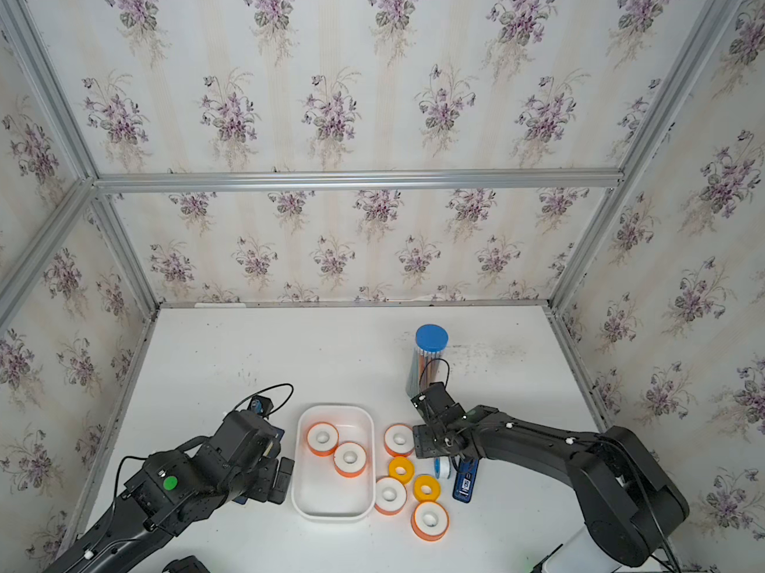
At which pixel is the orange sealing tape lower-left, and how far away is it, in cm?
(391, 496), 86.9 cm
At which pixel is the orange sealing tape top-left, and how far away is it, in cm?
(398, 438), 95.8 cm
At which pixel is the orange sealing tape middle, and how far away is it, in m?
(323, 438), 0.950 m
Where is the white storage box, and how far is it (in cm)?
(334, 461), 90.1 cm
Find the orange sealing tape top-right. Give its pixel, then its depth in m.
(349, 458), 0.926 m
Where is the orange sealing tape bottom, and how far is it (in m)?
(430, 520), 0.845 m
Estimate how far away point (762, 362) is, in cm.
71.4
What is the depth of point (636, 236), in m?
0.975
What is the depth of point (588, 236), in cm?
109.5
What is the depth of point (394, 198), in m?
1.043
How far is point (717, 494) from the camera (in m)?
0.782
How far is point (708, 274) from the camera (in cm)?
80.8
